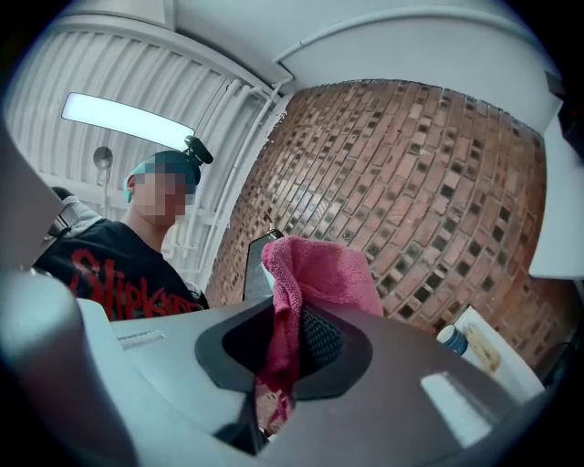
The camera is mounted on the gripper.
In this image, the depth of the spot at pixel (400, 275) is roughly 0.402 metres.
The spot at pixel (255, 236) sits 1.018 metres from the camera.
The distance from the camera to the spot at pixel (303, 254) is 0.112 metres.
The spot at pixel (308, 232) appears at a camera distance of 0.702 metres.
A straight line from the spot at pixel (400, 275) to the spot at pixel (308, 232) would be 0.448 metres long.
The depth of the spot at pixel (203, 205) is 1.562 metres.
The spot at pixel (303, 254) lies at a distance from the spot at pixel (203, 205) of about 1.857 metres.
From the lens, the spot at pixel (381, 117) is about 0.493 metres away.
